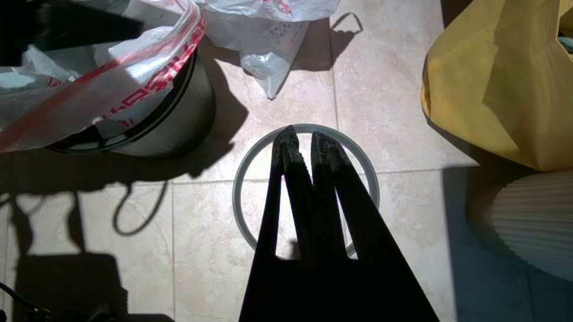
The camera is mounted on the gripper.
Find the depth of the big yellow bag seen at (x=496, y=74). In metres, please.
Around 0.506 metres
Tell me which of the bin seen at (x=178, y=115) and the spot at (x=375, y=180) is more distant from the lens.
The spot at (x=375, y=180)
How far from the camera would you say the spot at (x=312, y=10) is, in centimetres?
Around 44.5 centimetres
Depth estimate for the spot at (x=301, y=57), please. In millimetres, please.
Around 683 millimetres
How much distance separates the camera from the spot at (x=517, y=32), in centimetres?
Around 44.8 centimetres
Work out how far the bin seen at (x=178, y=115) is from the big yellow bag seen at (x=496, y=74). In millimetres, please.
Around 417 millimetres
